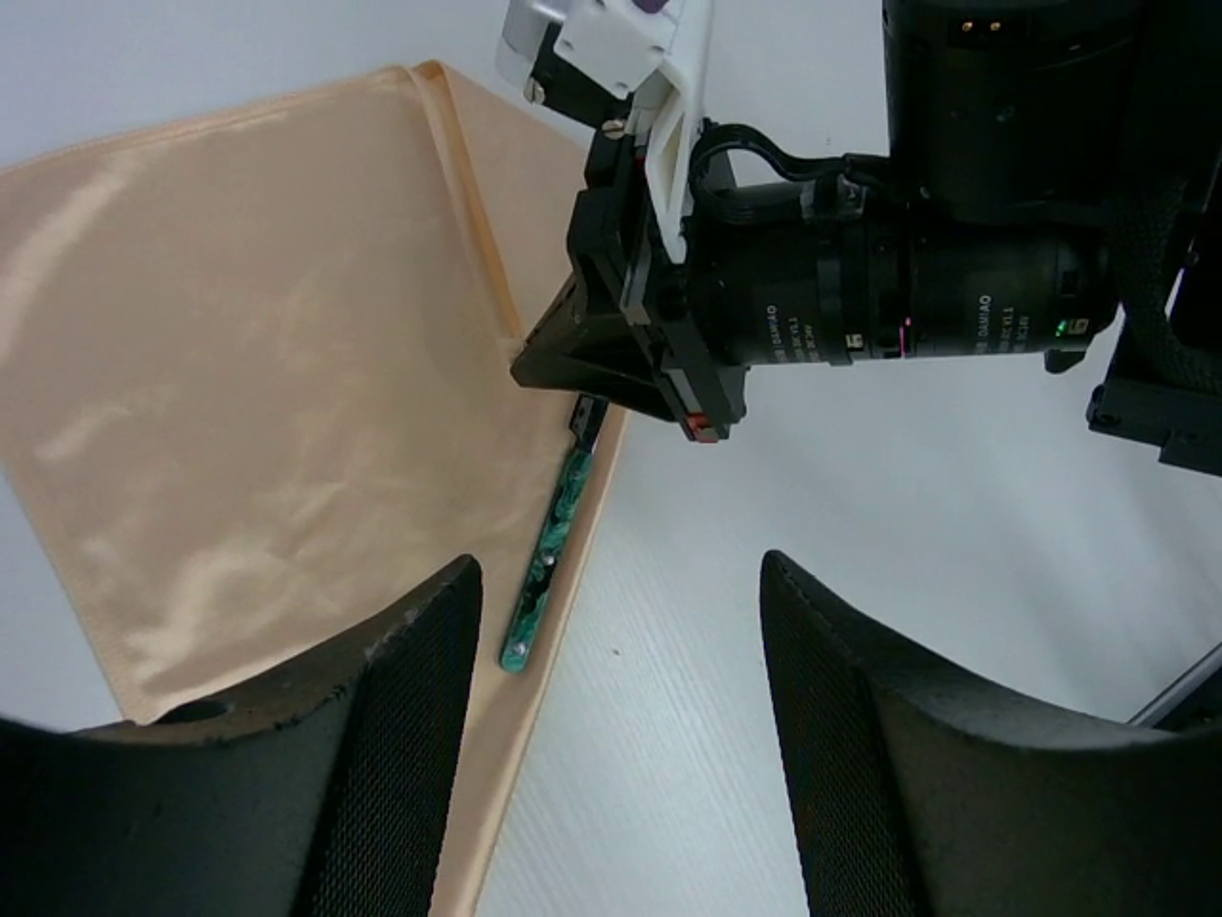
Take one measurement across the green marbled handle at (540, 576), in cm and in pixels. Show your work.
True span ≈ 11.5 cm
Edges: (510, 671), (581, 452)
Span in pixels = sqrt((581 - 510)^2 + (671 - 452)^2) = 230 px
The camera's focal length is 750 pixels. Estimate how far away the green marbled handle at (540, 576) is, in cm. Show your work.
Distance from the camera = focal length * true span / span in pixels = 750 * 11.5 / 230 = 37.5 cm
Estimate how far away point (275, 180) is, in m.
0.368
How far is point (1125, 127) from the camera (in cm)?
15.3
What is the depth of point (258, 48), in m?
0.377
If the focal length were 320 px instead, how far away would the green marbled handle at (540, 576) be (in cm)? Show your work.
Distance from the camera = focal length * true span / span in pixels = 320 * 11.5 / 230 = 16.0 cm
